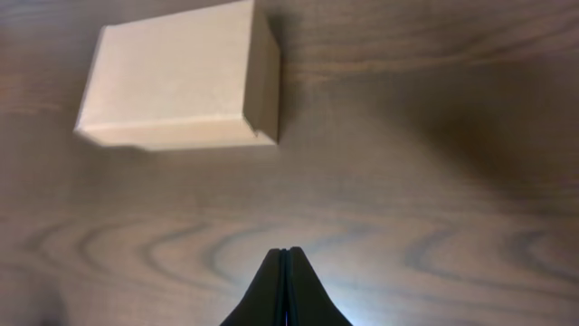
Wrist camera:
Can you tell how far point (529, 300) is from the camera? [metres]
0.269 metres
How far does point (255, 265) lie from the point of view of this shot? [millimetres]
344 millimetres
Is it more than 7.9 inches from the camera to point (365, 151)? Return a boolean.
true
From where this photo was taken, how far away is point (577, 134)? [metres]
0.284 metres
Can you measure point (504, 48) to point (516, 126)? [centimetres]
8.9 centimetres
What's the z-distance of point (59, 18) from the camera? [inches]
20.9 inches
